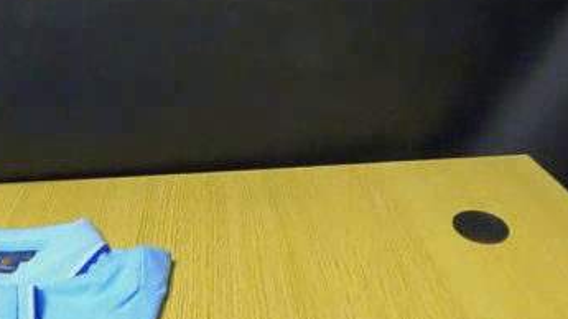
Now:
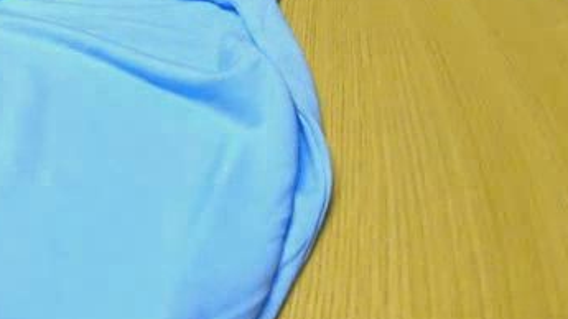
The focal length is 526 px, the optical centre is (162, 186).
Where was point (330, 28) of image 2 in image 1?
out of view
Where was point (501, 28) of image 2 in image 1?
out of view
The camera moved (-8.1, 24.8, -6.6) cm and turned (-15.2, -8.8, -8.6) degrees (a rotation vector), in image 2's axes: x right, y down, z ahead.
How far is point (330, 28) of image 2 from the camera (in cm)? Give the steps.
Match in image 1: out of view, so can't triangulate
Depth: about 34.1 cm
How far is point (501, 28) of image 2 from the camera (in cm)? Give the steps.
Match in image 1: out of view, so can't triangulate
Depth: about 34.7 cm
